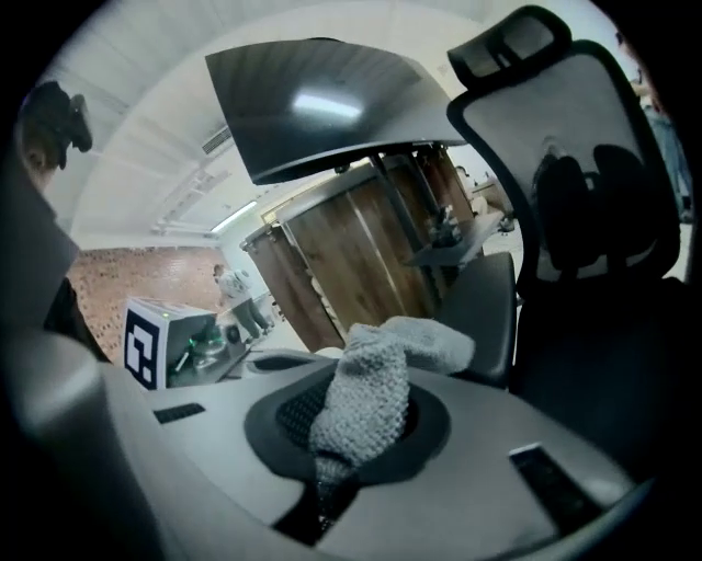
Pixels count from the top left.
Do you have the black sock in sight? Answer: No
Is a grey knitted cloth visible? Answer: Yes
